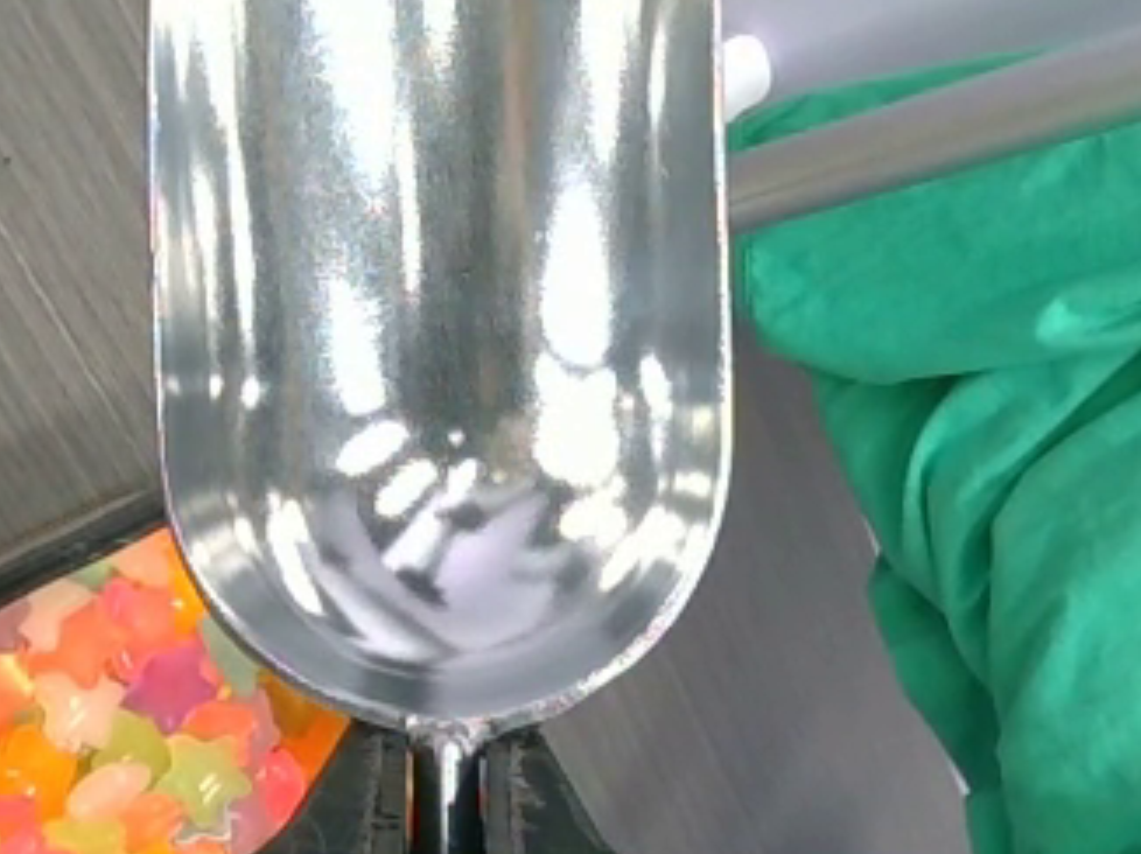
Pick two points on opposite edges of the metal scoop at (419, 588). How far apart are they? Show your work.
Real size ~ 5.0 cm
Endpoints: (209, 595), (695, 580)
Size in pixels = sqrt((695 - 209)**2 + (595 - 580)**2) = 486 px
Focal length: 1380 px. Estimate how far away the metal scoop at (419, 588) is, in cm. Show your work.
Depth = focal length * real size / size in pixels = 1380 * 5.0 / 486 = 14.2 cm
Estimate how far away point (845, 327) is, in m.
0.44
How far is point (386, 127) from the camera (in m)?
0.14
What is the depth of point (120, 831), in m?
0.29
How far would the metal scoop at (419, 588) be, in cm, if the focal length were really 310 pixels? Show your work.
Depth = focal length * real size / size in pixels = 310 * 5.0 / 486 = 3.2 cm
